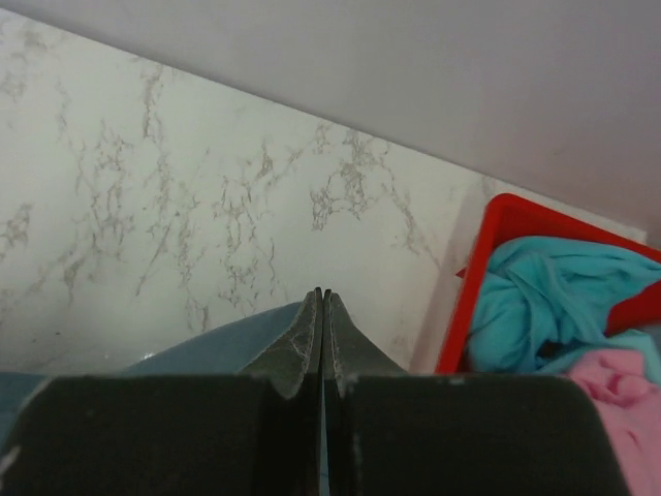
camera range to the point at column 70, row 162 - 453 mm
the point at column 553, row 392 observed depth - 33 mm
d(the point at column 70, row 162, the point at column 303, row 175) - 263 mm
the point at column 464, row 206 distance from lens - 468 mm
